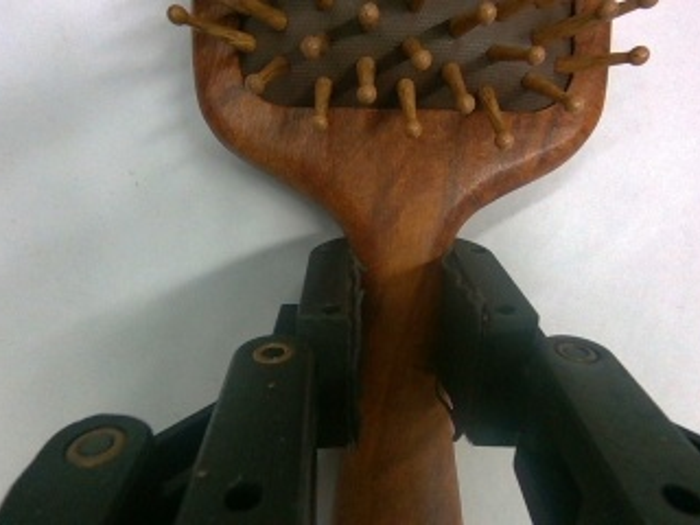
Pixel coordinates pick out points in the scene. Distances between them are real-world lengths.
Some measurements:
I want to know how far the point at column 451, row 502 is from the point at column 16, row 421. Tell me briefly.
Roughly 4in in a straight line.
Quick one: depth of the hairbrush @ column 403, row 165? Tell me briefly.
It's roughly 3in from the lens.
